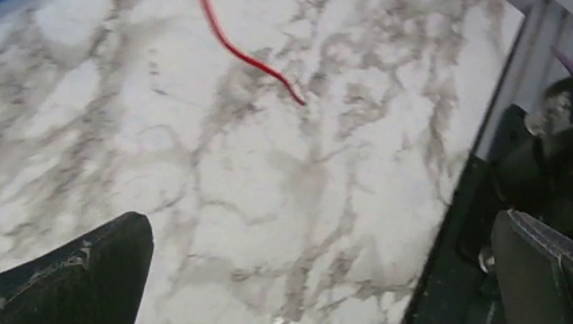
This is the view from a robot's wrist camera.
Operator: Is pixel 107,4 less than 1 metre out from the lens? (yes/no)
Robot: Yes.
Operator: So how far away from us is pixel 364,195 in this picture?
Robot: The camera is 0.482 metres from pixel 364,195.
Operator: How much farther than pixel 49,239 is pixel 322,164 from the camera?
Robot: It's 0.102 metres deeper.
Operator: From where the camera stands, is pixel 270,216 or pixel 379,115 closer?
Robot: Looks like pixel 270,216.
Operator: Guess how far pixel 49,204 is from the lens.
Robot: Roughly 0.388 metres.
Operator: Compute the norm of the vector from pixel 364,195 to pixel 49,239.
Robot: About 0.234 metres apart.
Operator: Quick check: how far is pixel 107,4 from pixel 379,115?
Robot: They're about 0.242 metres apart.
